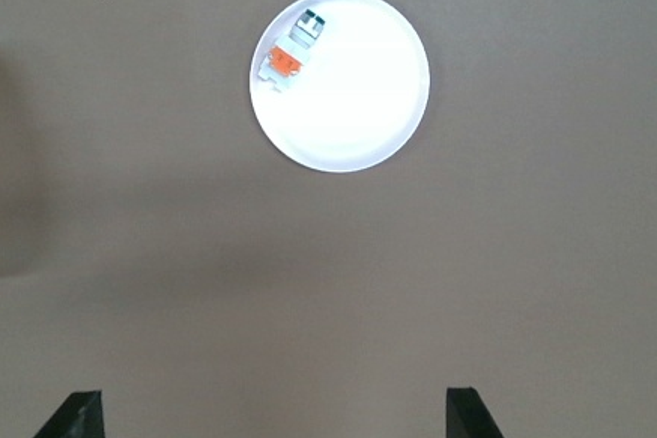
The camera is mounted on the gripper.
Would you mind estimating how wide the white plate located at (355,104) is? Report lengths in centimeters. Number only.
18.4
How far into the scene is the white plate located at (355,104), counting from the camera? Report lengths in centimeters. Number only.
61.1
